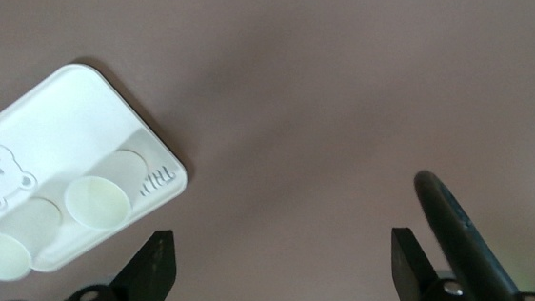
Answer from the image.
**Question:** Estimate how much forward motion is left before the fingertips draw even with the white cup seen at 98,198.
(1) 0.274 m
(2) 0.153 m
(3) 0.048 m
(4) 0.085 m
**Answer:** (1)

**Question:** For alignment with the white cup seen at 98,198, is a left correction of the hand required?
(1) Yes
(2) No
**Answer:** (1)

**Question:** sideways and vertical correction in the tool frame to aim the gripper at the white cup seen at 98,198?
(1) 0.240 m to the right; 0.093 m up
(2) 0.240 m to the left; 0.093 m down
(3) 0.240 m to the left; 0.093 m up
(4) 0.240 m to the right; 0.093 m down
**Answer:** (2)

